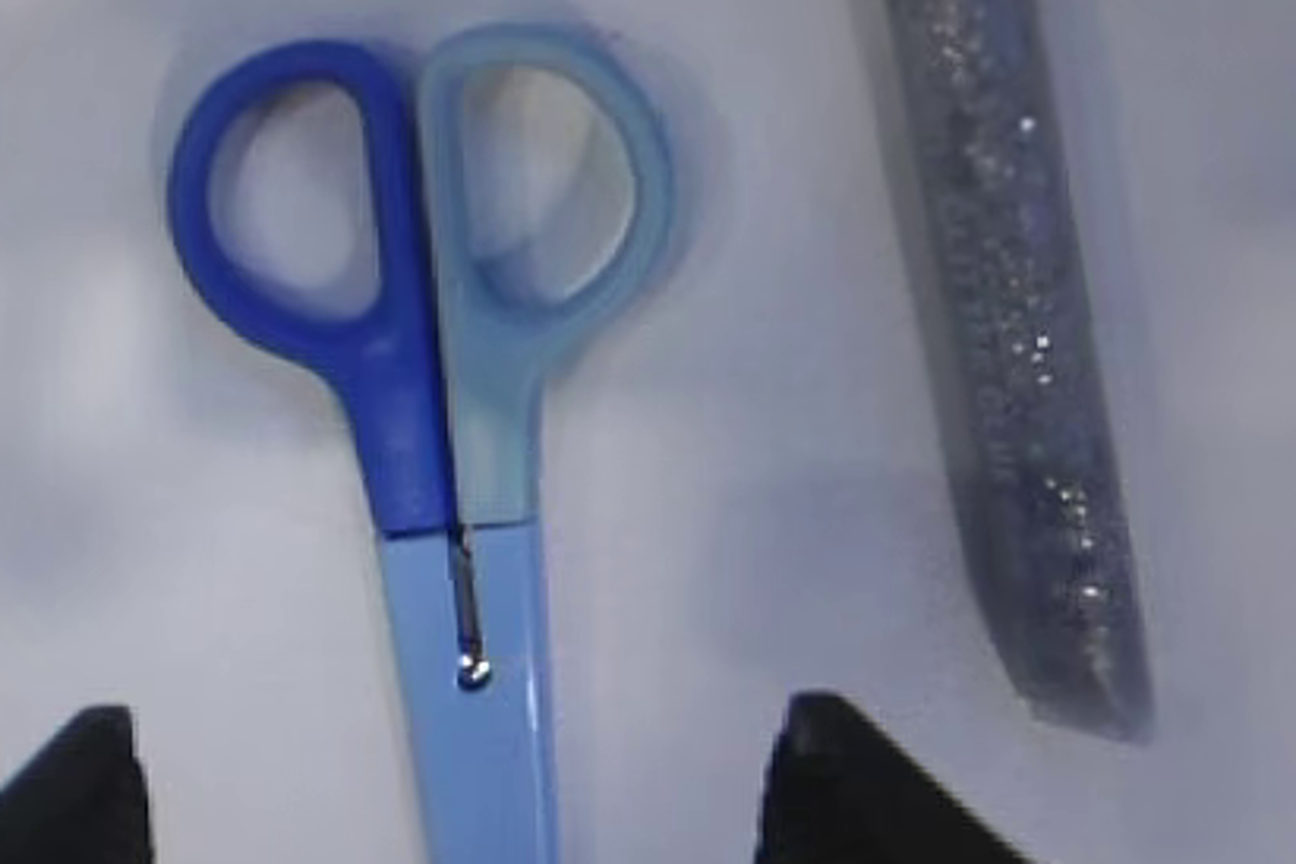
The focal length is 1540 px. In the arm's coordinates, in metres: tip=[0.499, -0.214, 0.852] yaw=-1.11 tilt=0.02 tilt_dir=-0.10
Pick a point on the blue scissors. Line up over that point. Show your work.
Blue scissors: at (443, 480)
Where the gripper would land: (434, 454)
Gap right in the image ≈ 0.001 m
Gap up in the image ≈ -0.003 m
Image right, in the arm's axes = (cos(yaw), sin(yaw)) = (cos(-1.11), sin(-1.11)) = (0.445, -0.896)
Image up, in the arm's axes = (-sin(yaw), cos(yaw)) = (0.896, 0.445)
Move = gap right × image right + gap up × image up = 0.001 × (0.445, -0.896) + (-0.003) × (0.896, 0.445) = (-0.002, -0.002) m
Target = tip + move = (0.499, -0.214) + (-0.002, -0.002) = (0.497, -0.216) m
Length of the move = √((-0.002)² + (-0.002)²) = 0.003 m
Lined up to begin with (within 0.02 m)? 0.003 < 0.02, so yes
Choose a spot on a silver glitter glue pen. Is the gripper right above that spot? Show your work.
Silver glitter glue pen: at (1001, 228)
Where the gripper would land: (434, 454)
Gap right in the image ≈ 0.059 m
Gap up in the image ≈ 0.027 m
Image right, in the arm's axes = (cos(yaw), sin(yaw)) = (cos(-1.11), sin(-1.11)) = (0.445, -0.896)
Image up, in the arm's axes = (-sin(yaw), cos(yaw)) = (0.896, 0.445)
Move = gap right × image right + gap up × image up = 0.059 × (0.445, -0.896) + 0.027 × (0.896, 0.445) = (0.050, -0.041) m
Target = tip + move = (0.499, -0.214) + (0.050, -0.041) = (0.549, -0.255) m
Length of the move = √(0.050² + (-0.041)²) = 0.065 m
Lined up (within 0.02 m)? 0.065 ≥ 0.02, so no
